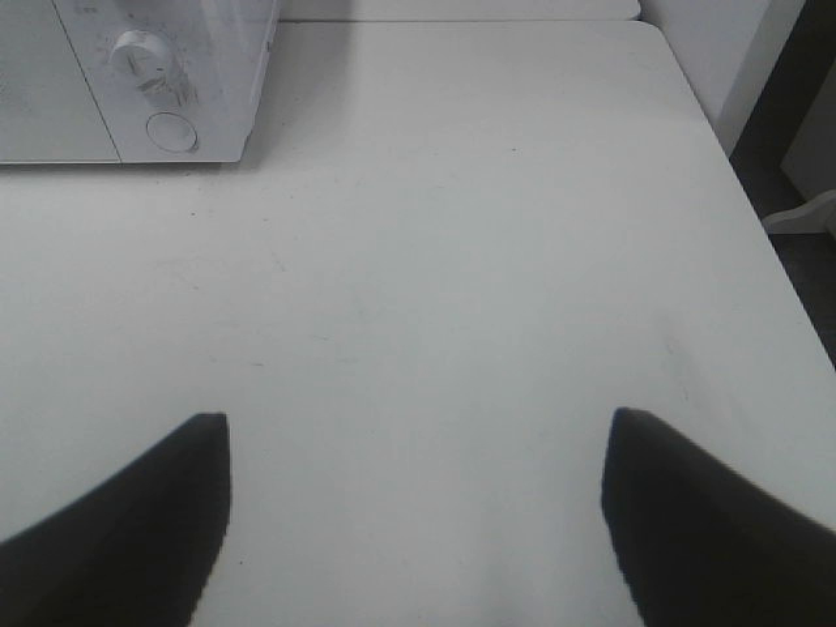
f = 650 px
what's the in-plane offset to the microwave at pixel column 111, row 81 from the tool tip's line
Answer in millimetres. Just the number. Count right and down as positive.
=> [-202, -43]
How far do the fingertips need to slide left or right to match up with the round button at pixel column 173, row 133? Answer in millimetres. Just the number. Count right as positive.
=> -173
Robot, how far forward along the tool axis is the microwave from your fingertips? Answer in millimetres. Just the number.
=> 373
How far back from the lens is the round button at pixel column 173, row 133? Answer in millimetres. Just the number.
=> 484
